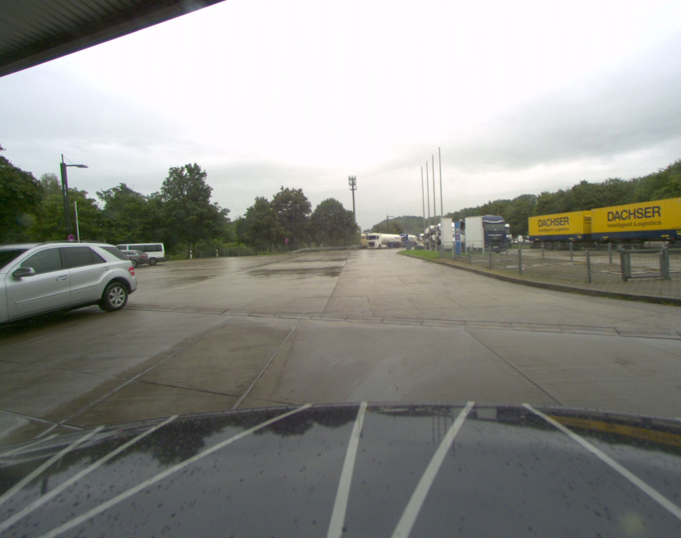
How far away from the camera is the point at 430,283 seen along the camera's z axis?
11.9 metres

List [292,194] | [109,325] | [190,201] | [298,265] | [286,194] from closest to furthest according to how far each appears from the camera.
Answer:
[109,325] → [298,265] → [190,201] → [286,194] → [292,194]

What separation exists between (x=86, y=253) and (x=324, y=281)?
25.6 feet

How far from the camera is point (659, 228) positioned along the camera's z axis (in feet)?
70.5

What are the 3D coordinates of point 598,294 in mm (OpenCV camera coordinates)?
(6603, 666, 7631)

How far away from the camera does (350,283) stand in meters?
12.6

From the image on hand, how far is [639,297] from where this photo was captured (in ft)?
23.0

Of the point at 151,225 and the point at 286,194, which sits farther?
the point at 286,194

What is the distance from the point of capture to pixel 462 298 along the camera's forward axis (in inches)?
338

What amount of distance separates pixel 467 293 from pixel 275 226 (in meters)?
49.3

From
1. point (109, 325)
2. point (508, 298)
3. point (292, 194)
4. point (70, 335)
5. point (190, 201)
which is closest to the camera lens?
point (70, 335)

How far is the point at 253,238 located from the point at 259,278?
1679 inches

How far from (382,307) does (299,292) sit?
380cm

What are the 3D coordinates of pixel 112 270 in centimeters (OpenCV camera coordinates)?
(-564, 0, 839)

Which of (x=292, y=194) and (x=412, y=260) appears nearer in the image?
(x=412, y=260)

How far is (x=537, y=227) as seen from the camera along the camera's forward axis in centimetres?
3450

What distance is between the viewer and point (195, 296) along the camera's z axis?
10740 millimetres

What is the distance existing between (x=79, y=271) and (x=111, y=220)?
125 ft

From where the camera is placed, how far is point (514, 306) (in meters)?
7.34

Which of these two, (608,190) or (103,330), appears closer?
(103,330)

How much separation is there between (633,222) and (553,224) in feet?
28.7

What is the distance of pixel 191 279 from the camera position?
16.7m

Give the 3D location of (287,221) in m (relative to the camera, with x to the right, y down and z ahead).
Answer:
(-9.51, -8.80, 58.70)
